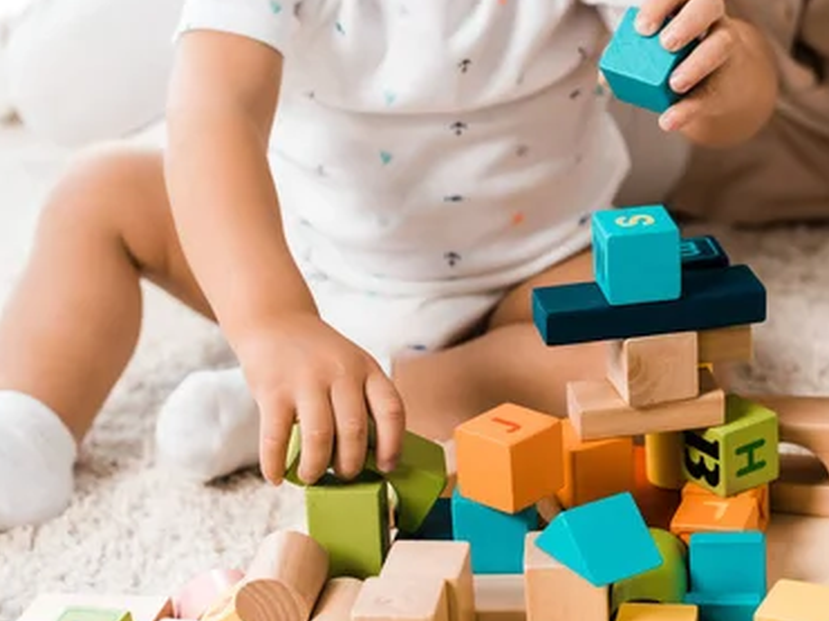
real length of the wooden block at pixel (650, 319)? Roughly is fine. 9 cm, roughly.
